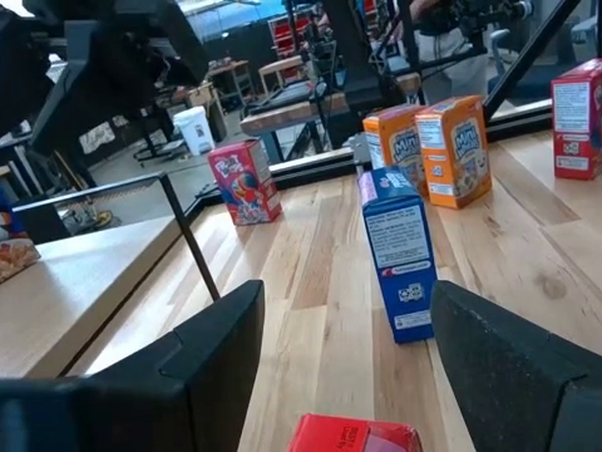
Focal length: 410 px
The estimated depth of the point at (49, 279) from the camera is 25.8 cm.
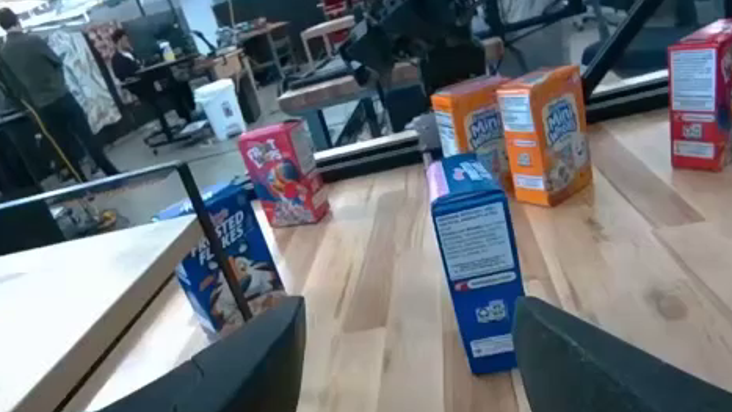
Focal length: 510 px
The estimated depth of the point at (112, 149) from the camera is 444.4 cm.
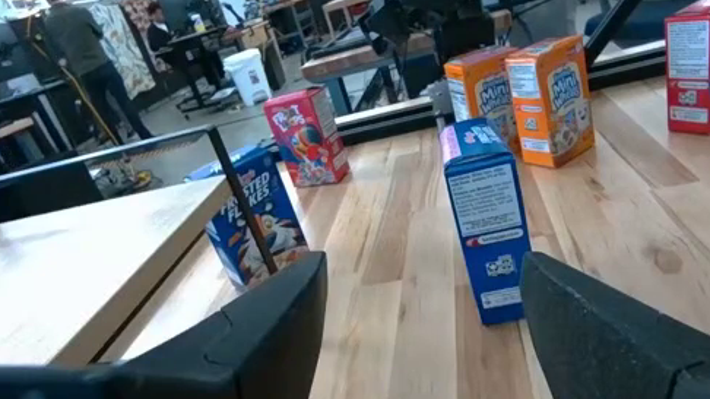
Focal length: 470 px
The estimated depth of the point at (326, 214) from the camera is 56.5 cm.
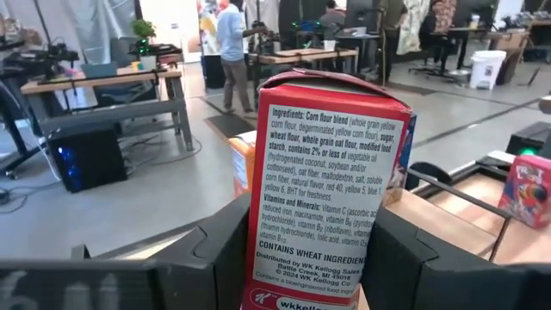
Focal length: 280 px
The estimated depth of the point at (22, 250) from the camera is 176.1 cm.
